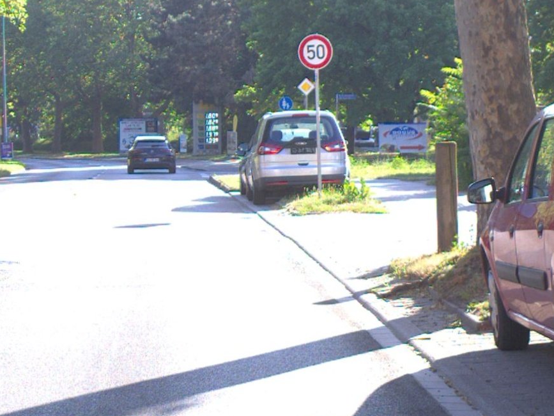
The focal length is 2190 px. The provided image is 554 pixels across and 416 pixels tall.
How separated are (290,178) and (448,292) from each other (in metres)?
23.0

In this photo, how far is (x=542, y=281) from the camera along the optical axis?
1191cm

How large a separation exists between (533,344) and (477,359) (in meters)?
0.38

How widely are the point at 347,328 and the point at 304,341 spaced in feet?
3.30

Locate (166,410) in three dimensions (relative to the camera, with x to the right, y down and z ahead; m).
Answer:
(-0.56, 1.02, 11.17)

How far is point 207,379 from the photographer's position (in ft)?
41.2

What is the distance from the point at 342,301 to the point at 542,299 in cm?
572

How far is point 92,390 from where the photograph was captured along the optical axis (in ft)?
39.5

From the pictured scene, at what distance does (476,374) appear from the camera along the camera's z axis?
1268 cm

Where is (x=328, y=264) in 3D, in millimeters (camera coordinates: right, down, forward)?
(520, 574, 22489)

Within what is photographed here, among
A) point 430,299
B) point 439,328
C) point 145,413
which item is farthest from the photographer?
point 430,299

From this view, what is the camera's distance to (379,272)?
20750 millimetres

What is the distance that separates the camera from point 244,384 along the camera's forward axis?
12.2 m

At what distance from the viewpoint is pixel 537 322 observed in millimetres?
12771

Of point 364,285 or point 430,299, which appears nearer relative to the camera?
point 430,299

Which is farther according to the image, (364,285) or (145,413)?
(364,285)

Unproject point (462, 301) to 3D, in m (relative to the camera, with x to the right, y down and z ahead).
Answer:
(1.40, 0.69, 16.54)

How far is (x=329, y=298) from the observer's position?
17.9 meters

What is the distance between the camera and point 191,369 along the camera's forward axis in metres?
13.0

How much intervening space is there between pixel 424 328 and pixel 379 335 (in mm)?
358

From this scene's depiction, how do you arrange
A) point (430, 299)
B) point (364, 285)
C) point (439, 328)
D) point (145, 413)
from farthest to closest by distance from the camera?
point (364, 285), point (430, 299), point (439, 328), point (145, 413)

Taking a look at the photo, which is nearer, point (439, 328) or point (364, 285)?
point (439, 328)

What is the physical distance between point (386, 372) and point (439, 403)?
155 cm
